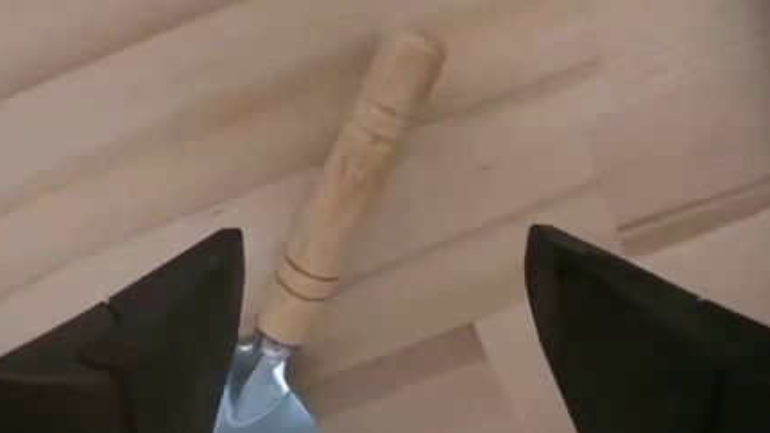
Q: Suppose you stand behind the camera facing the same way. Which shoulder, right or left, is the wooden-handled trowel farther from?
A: Right
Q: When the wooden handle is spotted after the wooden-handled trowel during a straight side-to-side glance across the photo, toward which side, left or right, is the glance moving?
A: Right
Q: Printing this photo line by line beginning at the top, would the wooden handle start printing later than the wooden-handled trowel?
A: No
